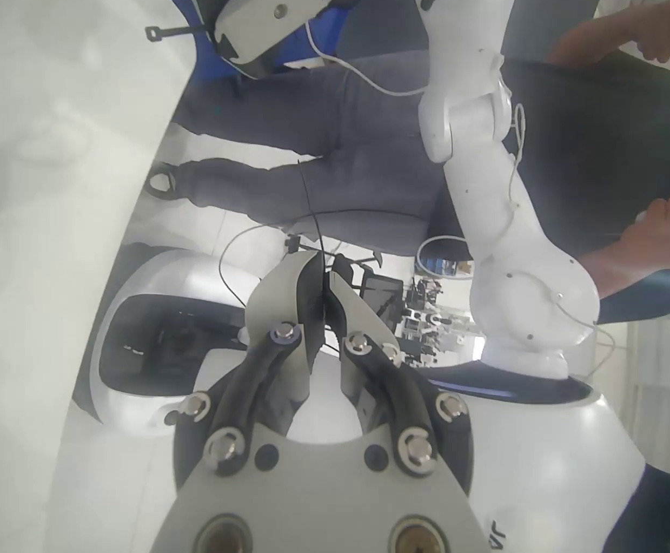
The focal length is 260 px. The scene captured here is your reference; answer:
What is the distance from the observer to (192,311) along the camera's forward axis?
85.6 centimetres

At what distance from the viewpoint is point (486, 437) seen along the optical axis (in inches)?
9.30

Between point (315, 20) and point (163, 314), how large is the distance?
0.849m

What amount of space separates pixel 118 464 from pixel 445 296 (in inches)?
176.46

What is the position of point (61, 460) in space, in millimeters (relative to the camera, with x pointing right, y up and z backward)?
(-948, -639, -770)

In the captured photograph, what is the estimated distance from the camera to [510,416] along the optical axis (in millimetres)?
241

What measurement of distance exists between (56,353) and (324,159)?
57.5 cm

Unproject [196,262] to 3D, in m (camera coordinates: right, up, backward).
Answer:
(-0.434, 0.045, -0.786)

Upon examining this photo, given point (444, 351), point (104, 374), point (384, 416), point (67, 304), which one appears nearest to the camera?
point (384, 416)

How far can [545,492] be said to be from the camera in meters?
0.204

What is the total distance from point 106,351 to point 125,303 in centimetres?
14.8

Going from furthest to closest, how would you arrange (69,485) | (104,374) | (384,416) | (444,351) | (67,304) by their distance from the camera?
(444,351)
(69,485)
(104,374)
(67,304)
(384,416)

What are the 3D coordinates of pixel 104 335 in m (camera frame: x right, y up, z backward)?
(-0.608, -0.155, -0.633)

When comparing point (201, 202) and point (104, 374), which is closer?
point (104, 374)

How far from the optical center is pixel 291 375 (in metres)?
0.086

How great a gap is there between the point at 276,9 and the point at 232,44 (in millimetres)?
23

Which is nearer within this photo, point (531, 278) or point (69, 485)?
point (531, 278)

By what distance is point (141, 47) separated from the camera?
28.4 centimetres

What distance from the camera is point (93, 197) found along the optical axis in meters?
0.270

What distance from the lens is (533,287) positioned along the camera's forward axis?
0.922 ft

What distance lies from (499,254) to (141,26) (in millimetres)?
517

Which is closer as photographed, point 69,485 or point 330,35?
point 330,35

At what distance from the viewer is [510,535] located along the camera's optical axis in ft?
0.630
